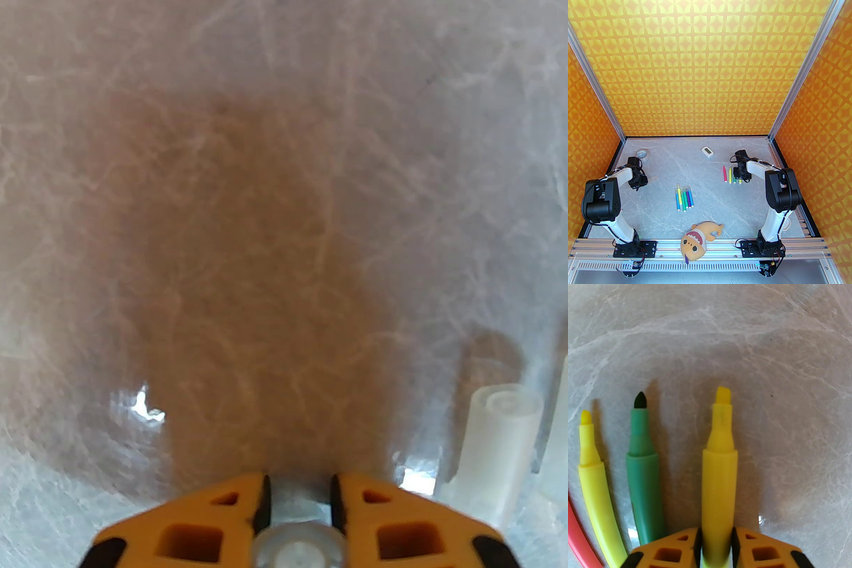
<question>For this image, determine the depth of the pale pen cap near <297, 561>. In centimetres, please. Leave out the unit.</question>
<answer>6.0</answer>
<question>I need to line up with the pale pen cap near <297, 561>. How far sideways? In centimetres, please. Leave out the unit. Count right as positive.</question>
<answer>0.5</answer>
